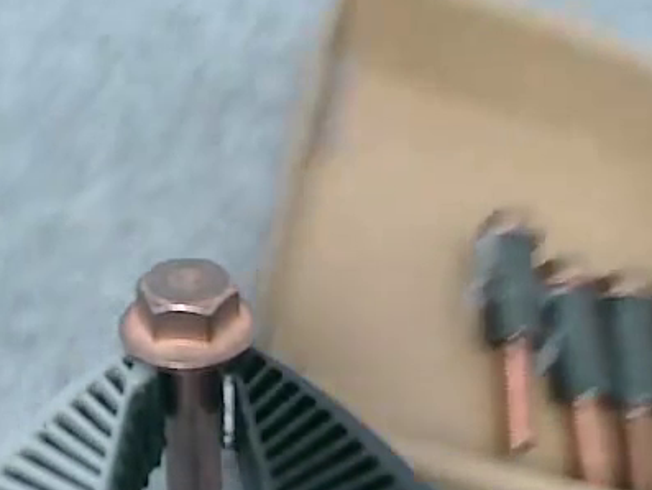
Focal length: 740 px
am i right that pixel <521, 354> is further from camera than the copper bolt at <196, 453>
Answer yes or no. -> yes
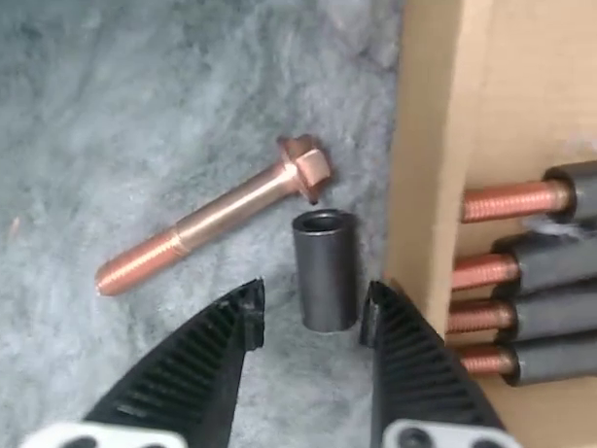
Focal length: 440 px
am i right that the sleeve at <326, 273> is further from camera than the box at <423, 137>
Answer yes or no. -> yes
